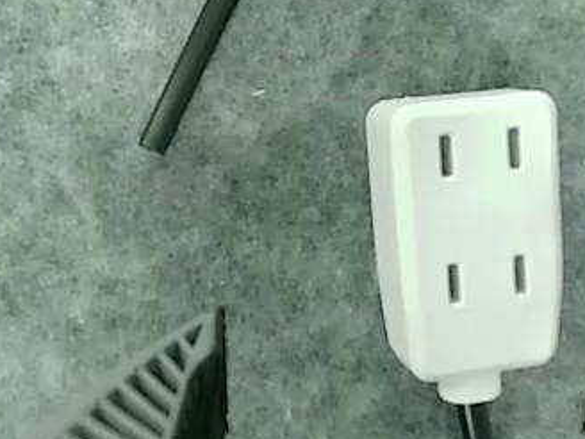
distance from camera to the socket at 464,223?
Around 134 mm
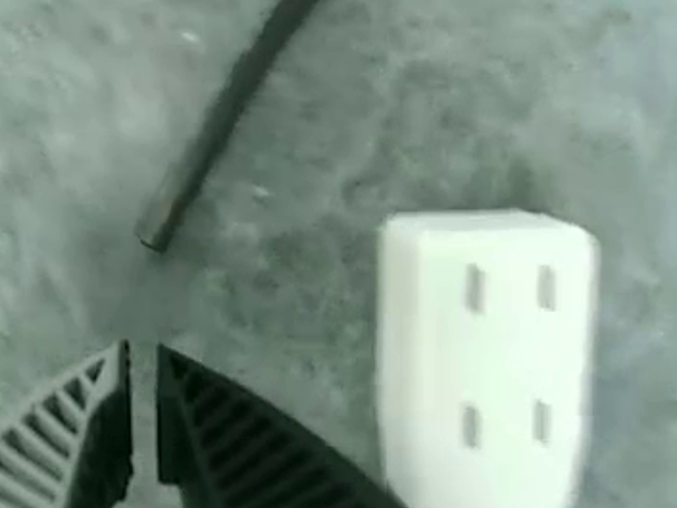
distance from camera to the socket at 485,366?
Around 138 mm
